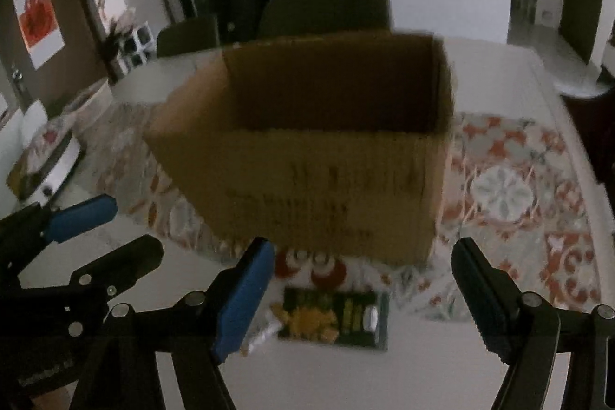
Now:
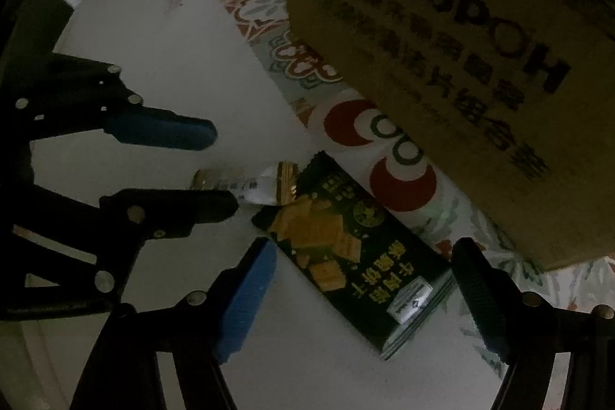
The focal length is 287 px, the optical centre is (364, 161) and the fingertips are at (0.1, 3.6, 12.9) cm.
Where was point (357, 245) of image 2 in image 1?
[331, 314]
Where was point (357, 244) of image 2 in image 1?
[331, 313]
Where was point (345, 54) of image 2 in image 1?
[257, 233]
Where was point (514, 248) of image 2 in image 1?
[402, 263]
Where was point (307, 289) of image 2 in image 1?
[326, 347]
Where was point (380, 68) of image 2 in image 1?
[280, 231]
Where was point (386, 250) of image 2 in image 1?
[344, 307]
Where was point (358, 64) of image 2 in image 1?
[267, 234]
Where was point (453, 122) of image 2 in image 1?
[327, 237]
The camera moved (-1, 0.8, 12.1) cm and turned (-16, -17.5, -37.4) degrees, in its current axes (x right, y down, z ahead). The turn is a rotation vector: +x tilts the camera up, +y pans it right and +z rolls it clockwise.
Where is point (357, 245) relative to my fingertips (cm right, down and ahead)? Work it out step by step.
Match in image 1: (331, 314)
Lens distortion: too large to triangulate
Estimated depth ≈ 11.5 cm
Right of the camera = (x - centre x) × depth / focal length = (357 - 364) × 11.5 / 287 = -0.3 cm
Down from the camera = (y - centre y) × depth / focal length = (245 - 161) × 11.5 / 287 = 3.4 cm
From the fingertips = (right, down, depth) - fingertips = (-0.3, 3.4, 11.5) - (0.1, 3.6, 12.9) = (-0.4, -0.2, -1.4) cm
Between the fingers? yes
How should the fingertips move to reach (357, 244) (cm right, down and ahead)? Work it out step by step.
Match in image 1: (331, 313)
Lens distortion: too large to triangulate
Estimated depth ≈ 11.5 cm
Right of the camera = (x - centre x) × depth / focal length = (357 - 364) × 11.5 / 287 = -0.3 cm
Down from the camera = (y - centre y) × depth / focal length = (244 - 161) × 11.5 / 287 = 3.3 cm
From the fingertips = (right, down, depth) - fingertips = (-0.3, 3.3, 11.5) - (0.1, 3.6, 12.9) = (-0.4, -0.3, -1.4) cm
Between the fingers? yes
